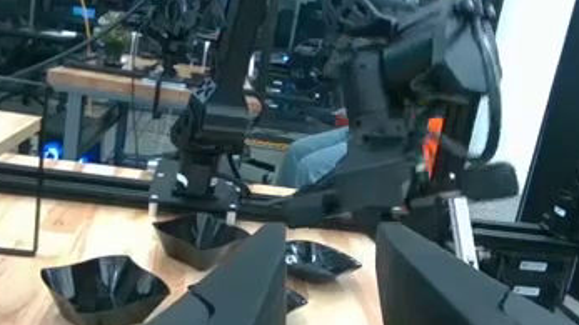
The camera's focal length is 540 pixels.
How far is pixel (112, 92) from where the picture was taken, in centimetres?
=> Approximately 208.1 cm.
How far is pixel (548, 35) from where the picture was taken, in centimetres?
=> Approximately 345.1 cm.
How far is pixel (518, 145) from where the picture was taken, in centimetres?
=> Approximately 356.7 cm.
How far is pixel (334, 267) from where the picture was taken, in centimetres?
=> Approximately 63.1 cm.
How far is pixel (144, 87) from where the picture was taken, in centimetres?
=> Approximately 206.1 cm.
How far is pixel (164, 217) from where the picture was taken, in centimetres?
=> Approximately 74.4 cm.
